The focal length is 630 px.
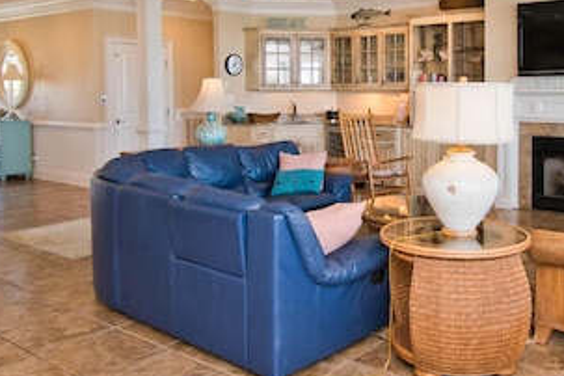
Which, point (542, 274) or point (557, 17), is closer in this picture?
point (542, 274)

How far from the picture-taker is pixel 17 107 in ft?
33.1

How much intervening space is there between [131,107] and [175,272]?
20.2ft

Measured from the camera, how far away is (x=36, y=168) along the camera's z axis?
9945 millimetres

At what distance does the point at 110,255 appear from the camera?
394 centimetres

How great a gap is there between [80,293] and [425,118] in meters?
2.68

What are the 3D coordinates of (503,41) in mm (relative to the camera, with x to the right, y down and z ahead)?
(2381, -1567, 6481)

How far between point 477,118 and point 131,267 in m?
2.11

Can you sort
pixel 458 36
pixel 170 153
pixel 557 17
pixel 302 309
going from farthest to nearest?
pixel 458 36 > pixel 557 17 > pixel 170 153 > pixel 302 309

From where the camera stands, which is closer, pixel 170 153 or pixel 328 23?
pixel 170 153

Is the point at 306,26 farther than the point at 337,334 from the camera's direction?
Yes

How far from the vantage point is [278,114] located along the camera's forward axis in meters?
8.57

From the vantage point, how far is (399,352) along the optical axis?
10.3ft

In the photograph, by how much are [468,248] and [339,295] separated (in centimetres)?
70

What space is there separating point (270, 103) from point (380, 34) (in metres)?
1.84

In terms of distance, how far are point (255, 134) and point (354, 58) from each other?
1662 mm

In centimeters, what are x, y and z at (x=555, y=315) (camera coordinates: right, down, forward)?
(142, 66, 323)

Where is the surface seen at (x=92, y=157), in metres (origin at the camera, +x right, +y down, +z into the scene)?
(-2.53, -0.45, 8.97)

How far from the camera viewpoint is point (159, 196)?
3.46m

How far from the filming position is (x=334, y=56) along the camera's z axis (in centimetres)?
862

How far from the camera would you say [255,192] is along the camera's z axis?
5.54m

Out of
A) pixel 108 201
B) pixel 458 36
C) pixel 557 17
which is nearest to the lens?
pixel 108 201

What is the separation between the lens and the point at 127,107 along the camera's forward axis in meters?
9.12
